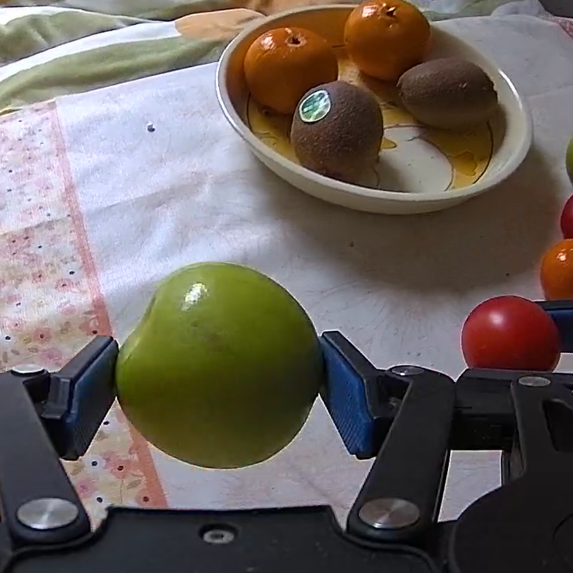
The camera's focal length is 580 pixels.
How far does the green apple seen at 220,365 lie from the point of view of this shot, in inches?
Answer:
4.7 in
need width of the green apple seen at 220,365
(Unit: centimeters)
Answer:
4.4 cm
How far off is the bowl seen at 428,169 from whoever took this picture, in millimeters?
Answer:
332 mm
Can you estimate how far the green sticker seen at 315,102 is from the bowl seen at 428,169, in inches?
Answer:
3.3 in
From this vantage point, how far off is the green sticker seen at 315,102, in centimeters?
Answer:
31.1 cm
